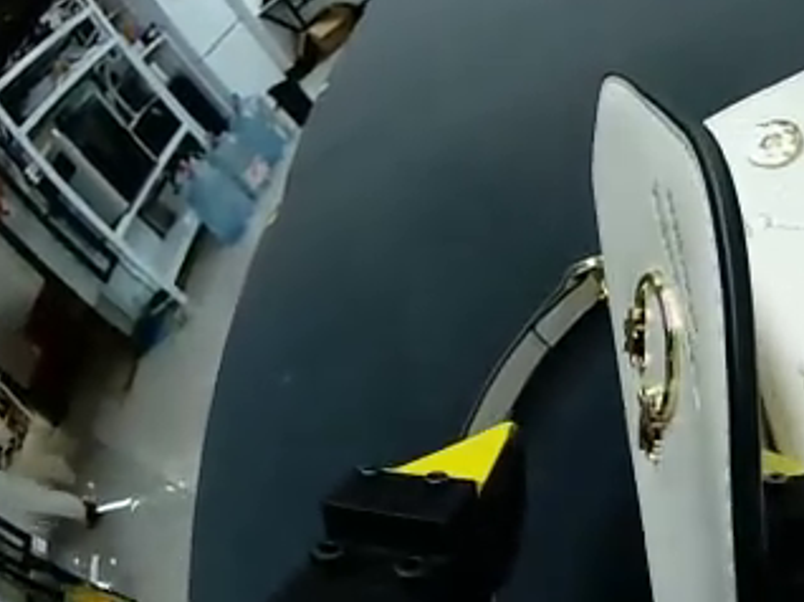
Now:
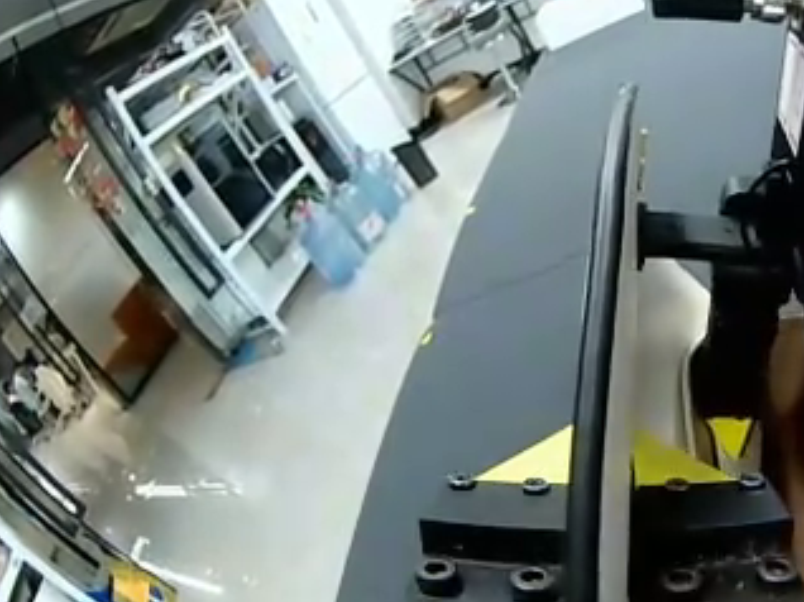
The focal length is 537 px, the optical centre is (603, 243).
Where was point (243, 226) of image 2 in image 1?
[130, 199]
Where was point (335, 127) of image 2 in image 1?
[209, 80]
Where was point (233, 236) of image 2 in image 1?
[121, 211]
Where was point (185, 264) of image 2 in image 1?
[79, 252]
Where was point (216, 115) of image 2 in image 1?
[90, 90]
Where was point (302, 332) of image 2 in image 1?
[203, 297]
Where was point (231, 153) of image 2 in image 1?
[109, 126]
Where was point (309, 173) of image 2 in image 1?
[189, 131]
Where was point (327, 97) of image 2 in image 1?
[199, 51]
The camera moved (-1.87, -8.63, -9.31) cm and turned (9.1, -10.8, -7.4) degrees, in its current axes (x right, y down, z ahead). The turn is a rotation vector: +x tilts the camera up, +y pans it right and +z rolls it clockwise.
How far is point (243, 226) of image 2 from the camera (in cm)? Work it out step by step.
Same point in image 1: (130, 199)
Lens distortion: too large to triangulate
Depth ≈ 302.3 cm
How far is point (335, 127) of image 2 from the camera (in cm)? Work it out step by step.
Same point in image 1: (209, 80)
Lens distortion: too large to triangulate
Depth ≈ 396.3 cm
